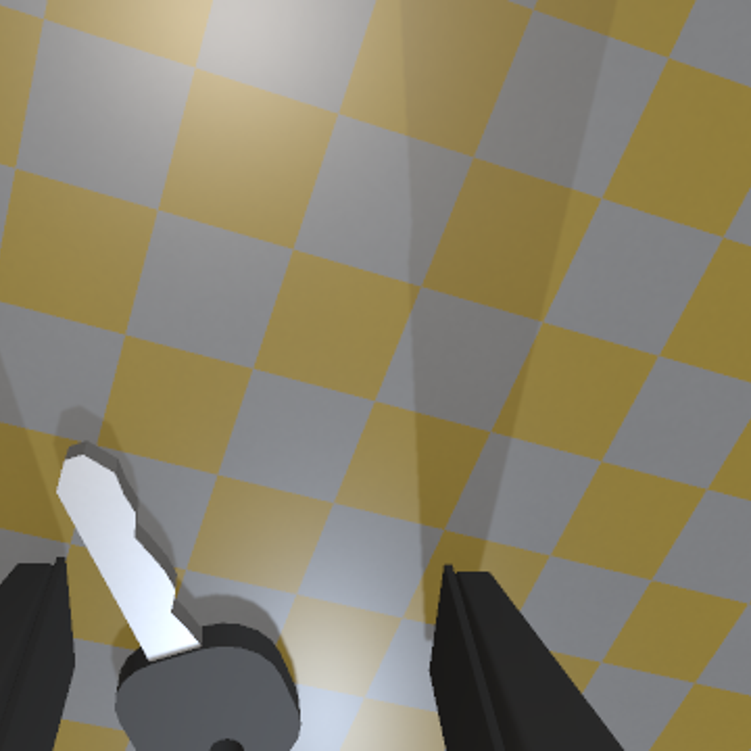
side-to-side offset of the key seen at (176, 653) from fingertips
0.9 cm to the left

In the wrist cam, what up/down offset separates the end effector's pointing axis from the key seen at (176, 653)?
0.4 cm down

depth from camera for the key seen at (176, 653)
9.8 cm

